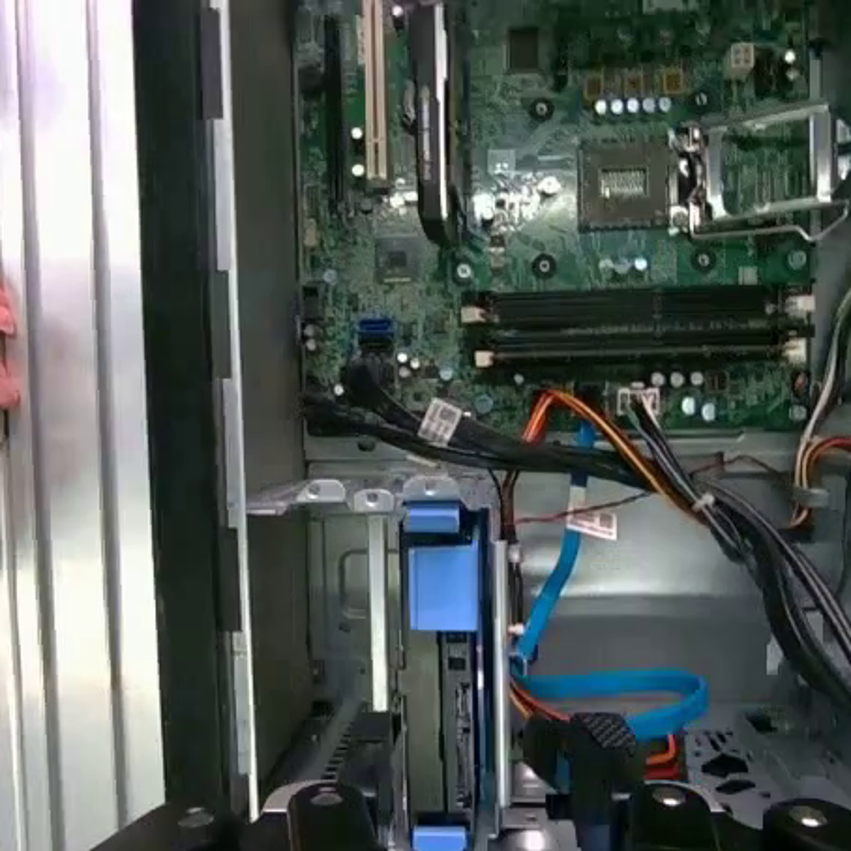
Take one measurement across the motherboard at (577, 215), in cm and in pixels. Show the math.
True size ≈ 25.6 cm
Edge pixels: (300, 215), (818, 215)
Size in the image = 818 − 300 = 518 px
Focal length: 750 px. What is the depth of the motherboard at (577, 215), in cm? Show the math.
Distance from the camera = focal length × true size ÷ size in the image = 750 × 25.6 ÷ 518 = 37.1 cm
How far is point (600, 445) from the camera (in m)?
0.351
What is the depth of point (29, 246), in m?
0.405
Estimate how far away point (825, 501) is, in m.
0.354
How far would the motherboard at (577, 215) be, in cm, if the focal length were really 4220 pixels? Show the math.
Distance from the camera = focal length × true size ÷ size in the image = 4220 × 25.6 ÷ 518 = 208.6 cm
